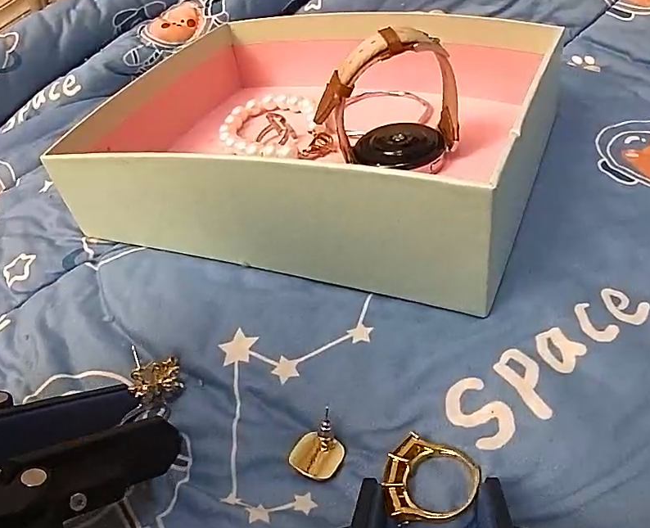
Compared with point (x=541, y=350), is point (x=85, y=92) farther from the camera? True or false?

True.

how much behind point (x=96, y=296) is point (x=409, y=59)
No need to be exact.

~6 centimetres.

camera to point (x=604, y=252) distance pls
No need to be exact.

~15 centimetres.

In this image, is point (x=254, y=275) over 8.6 centimetres away from the camera? True or false?

True.

What's the distance from my viewpoint to point (x=361, y=507)? No need to be exact.

~10 centimetres.

From point (x=604, y=252), how far is point (x=361, y=507)? No need to be exact.

~12 centimetres.

how far away is point (x=96, y=296) from point (x=409, y=59)
No need to be exact.

~19 centimetres.

